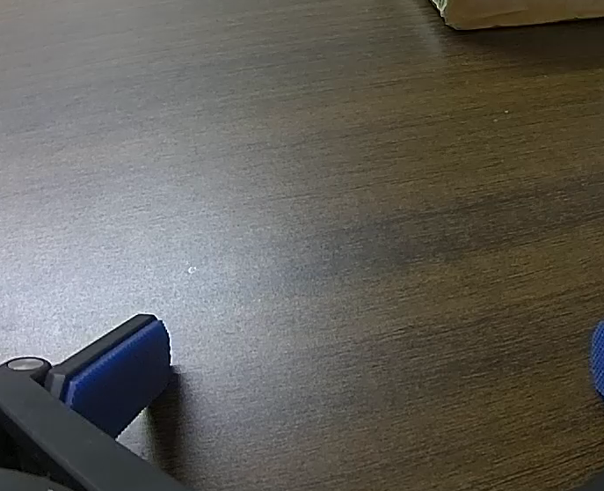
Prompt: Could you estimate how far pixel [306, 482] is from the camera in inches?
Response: 5.3

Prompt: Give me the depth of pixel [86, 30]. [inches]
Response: 11.6

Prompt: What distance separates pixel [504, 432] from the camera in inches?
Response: 5.4

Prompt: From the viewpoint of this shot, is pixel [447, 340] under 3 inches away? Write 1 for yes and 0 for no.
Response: 0

